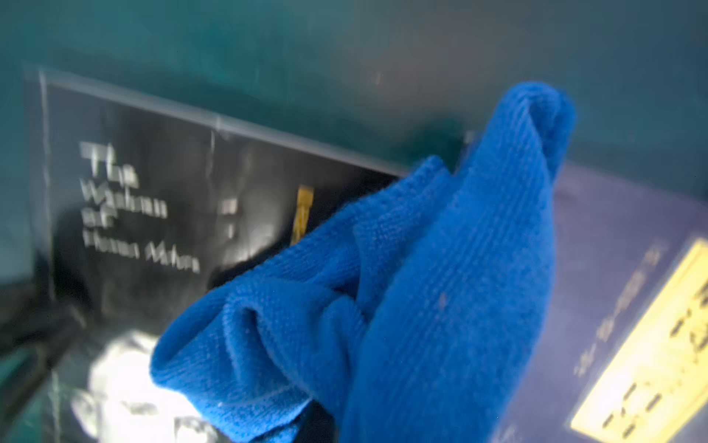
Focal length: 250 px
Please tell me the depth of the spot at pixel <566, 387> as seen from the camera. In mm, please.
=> That's 115 mm.
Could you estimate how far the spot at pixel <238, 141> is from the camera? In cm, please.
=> It's roughly 9.0 cm from the lens.
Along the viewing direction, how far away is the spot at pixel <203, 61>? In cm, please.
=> Around 8.8 cm.
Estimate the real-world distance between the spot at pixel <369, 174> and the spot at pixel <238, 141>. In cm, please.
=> That's roughly 4.9 cm.
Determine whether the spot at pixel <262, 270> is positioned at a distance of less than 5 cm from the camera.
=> No.
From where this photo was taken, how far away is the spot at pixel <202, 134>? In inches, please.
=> That's 3.5 in.
